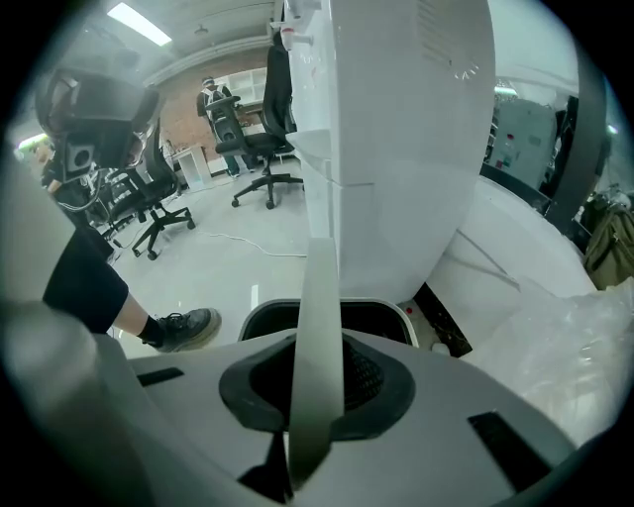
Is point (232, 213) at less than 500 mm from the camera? No
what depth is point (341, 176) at I'd estimate 144 mm.
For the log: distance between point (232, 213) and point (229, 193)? approx 596 mm
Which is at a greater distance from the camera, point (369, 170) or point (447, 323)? That would be point (447, 323).
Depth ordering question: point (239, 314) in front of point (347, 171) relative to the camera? No
